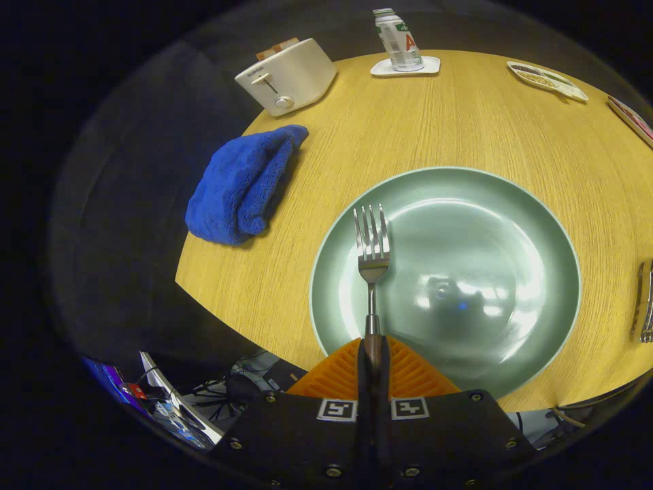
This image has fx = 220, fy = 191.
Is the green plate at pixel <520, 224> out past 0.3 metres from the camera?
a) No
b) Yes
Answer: a) No
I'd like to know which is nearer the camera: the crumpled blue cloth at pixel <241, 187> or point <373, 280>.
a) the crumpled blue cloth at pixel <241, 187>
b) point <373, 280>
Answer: b) point <373, 280>
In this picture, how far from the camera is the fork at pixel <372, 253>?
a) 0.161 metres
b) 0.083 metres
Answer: a) 0.161 metres
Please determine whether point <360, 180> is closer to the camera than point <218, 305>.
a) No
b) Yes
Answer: b) Yes
